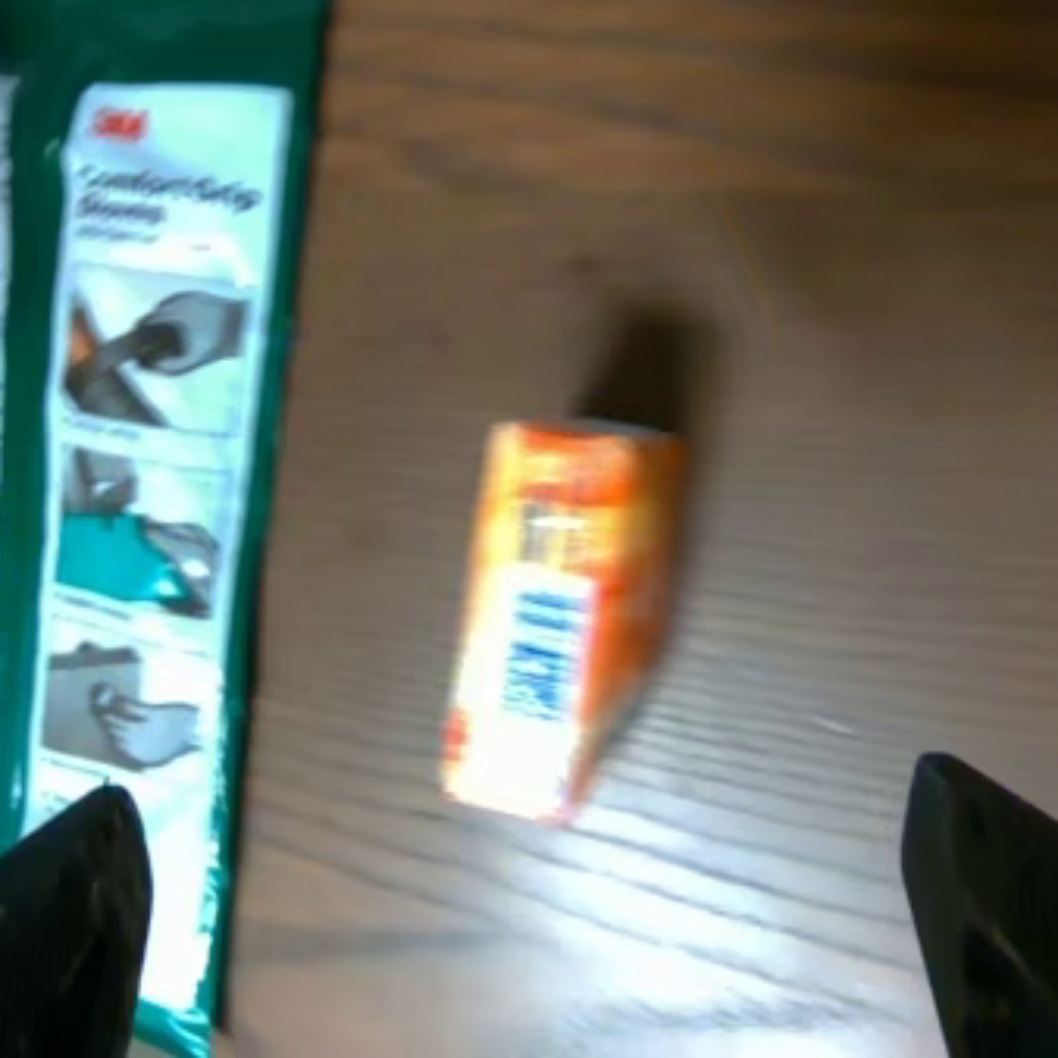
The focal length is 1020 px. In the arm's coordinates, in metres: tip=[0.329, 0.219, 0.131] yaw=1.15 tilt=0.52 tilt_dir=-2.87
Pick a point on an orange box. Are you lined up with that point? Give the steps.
Orange box: pixel (577, 514)
Going straight down, the gripper lands at: (720, 625)
Error right in the image ≈ -0.019 m
Error up in the image ≈ 0.027 m
Image right, in the arm's axes = (cos(yaw), sin(yaw)) = (cos(1.15), sin(1.15)) = (0.408, 0.913)
Image up, in the arm's axes = (-sin(yaw), cos(yaw)) = (-0.913, 0.408)
Move = error right · image right + error up · image up = -0.019 · (0.408, 0.913) + 0.027 · (-0.913, 0.408) = (-0.032, -0.006) m
New position = tip + move = (0.329, 0.219) + (-0.032, -0.006) = (0.297, 0.213) m
Length of the move = √((-0.032)² + (-0.006)²) = 0.033 m
Lined up (within 0.02 m)? 0.033 ≥ 0.02, so no
